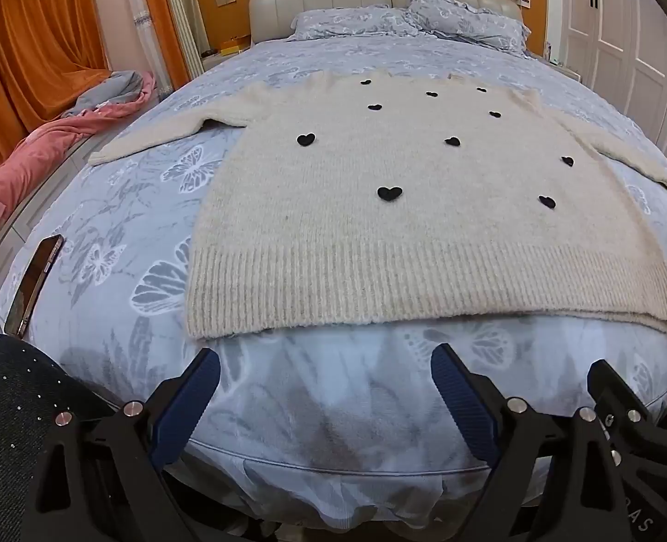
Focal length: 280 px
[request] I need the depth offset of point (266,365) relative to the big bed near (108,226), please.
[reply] approx. -106 mm
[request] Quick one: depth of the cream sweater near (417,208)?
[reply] approx. 211 mm
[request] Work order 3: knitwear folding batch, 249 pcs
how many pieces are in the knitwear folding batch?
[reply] 249 pcs
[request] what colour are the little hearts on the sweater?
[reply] black
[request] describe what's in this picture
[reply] A cream sweater with black hearts is laid flat on a bed with butterfly-patterned bedding, with a phone near the left edge and dark gripper jaws in the foreground.
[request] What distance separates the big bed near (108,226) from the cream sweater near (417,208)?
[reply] approx. 342 mm
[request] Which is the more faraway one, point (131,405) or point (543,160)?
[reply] point (543,160)
